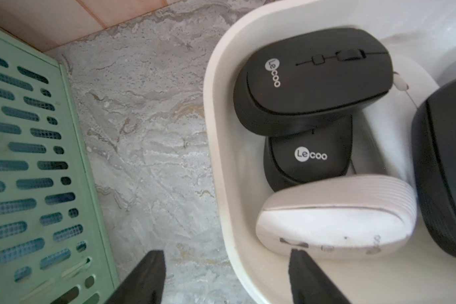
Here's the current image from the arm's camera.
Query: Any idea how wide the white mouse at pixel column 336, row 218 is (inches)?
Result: about 1.9 in
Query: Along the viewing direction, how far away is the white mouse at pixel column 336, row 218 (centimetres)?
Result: about 12.3 cm
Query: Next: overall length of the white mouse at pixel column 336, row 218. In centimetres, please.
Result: about 9.0 cm
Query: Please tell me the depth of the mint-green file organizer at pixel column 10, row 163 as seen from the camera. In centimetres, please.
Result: about 14.0 cm
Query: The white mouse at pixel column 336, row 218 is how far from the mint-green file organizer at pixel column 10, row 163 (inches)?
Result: about 7.9 in
